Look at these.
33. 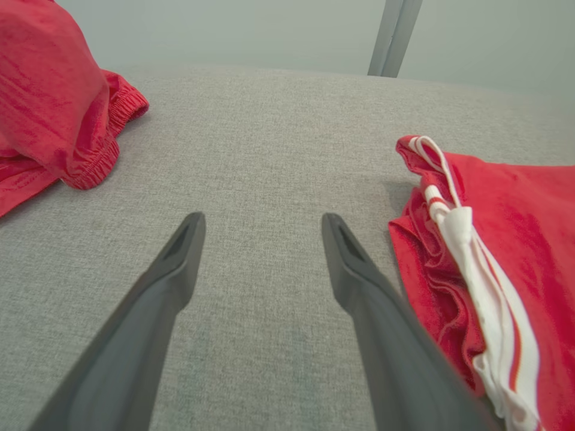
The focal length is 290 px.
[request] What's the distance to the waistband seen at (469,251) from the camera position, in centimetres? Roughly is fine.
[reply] roughly 15 cm
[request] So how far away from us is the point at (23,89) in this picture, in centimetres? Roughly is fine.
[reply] roughly 15 cm
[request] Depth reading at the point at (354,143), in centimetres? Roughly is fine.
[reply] roughly 26 cm
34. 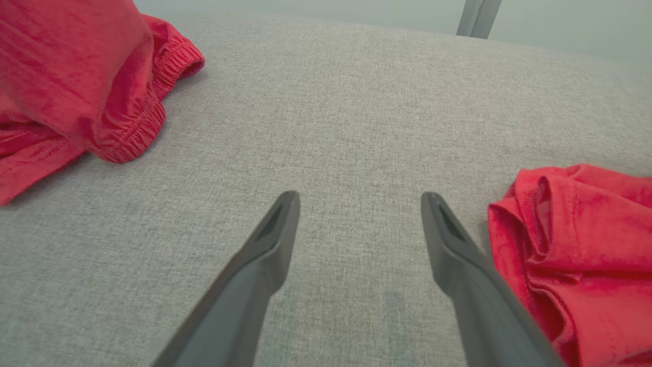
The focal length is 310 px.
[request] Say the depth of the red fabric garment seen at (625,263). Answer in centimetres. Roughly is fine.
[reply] roughly 12 cm
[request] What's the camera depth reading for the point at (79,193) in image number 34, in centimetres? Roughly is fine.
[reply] roughly 18 cm
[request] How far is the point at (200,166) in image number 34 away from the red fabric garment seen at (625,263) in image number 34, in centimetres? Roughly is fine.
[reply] roughly 22 cm
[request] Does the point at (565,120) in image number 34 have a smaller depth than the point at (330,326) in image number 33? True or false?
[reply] false
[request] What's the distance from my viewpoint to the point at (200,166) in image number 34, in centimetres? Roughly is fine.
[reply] roughly 19 cm
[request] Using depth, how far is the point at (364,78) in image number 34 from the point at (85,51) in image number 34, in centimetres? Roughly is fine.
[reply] roughly 19 cm
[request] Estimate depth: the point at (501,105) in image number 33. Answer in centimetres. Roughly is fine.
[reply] roughly 36 cm
